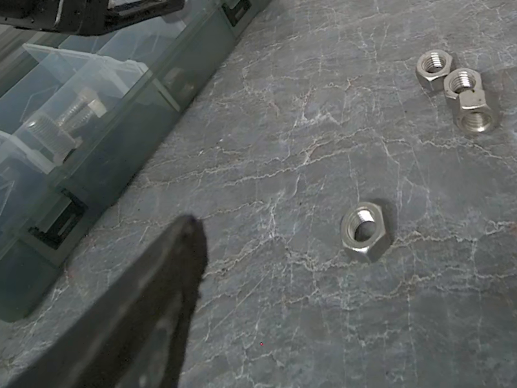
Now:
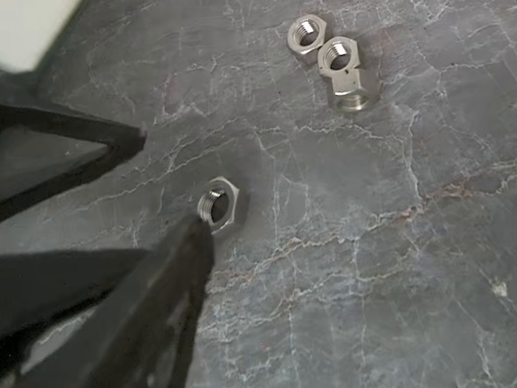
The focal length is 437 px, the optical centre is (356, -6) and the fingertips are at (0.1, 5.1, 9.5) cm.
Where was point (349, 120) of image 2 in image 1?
[469, 140]
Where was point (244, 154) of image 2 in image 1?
[372, 157]
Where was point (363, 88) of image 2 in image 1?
[488, 107]
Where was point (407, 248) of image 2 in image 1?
out of view
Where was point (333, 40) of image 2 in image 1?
[459, 71]
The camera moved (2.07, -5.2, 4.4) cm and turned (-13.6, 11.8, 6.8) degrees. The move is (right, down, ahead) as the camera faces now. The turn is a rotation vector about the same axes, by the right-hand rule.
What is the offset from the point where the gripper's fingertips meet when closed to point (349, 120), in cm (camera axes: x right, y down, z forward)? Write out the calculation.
Match in image 1: (469, 140)
Lens distortion: small
With the camera's turn undone = (469, 140) rotated by (13.6, -11.8, -6.8) degrees = (383, 20)
Shift in y = 20 − 120 = -100 px
Pixels from centre = 20 − (-6) = 26 px
Depth = (focal length × move down − pixels from centre × move ahead) / shift = (437 × (-5.2) − 26 × 4.4) / (-100) = (-2272.4 − 114.4) / (-100) = -2386.8 / (-100) = 23.9 cm
Right of the camera ≈ -0.4 cm
Down from the camera ≈ 6.4 cm
Offset = (right, down, depth) − fingertips = (-0.4, 6.4, 23.9) − (0.1, 5.1, 9.5) = (-0.5, 1.3, 14.4) cm
Between the fingers? no
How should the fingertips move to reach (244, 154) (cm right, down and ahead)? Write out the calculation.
Match in image 1: (372, 157)
Lens distortion: small
With the camera's turn undone = (372, 157) rotated by (13.6, -11.8, -6.8) degrees = (295, 50)
Shift in y = 50 − 154 = -104 px
Pixels from centre = 50 − (-6) = 56 px
Depth = (focal length × move down − pixels from centre × move ahead) / shift = (437 × (-5.2) − 56 × 4.4) / (-104) = (-2272.4 − 246.4) / (-104) = -2518.8 / (-104) = 24.2 cm
Right of the camera ≈ -6.2 cm
Down from the camera ≈ 8.3 cm
Offset = (right, down, depth) − fingertips = (-6.2, 8.3, 24.2) − (0.1, 5.1, 9.5) = (-6.3, 3.2, 14.7) cm
Between the fingers? no
